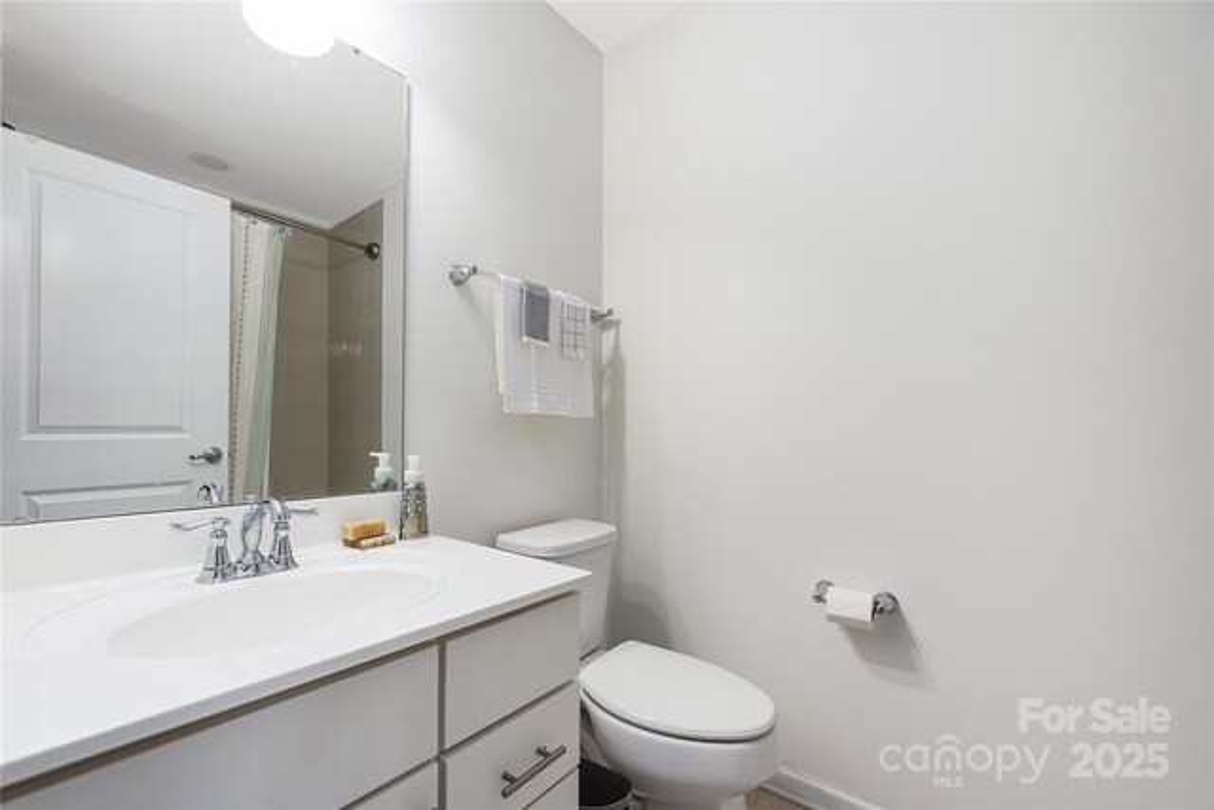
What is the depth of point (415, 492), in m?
1.243
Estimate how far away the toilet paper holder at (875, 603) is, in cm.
132.4
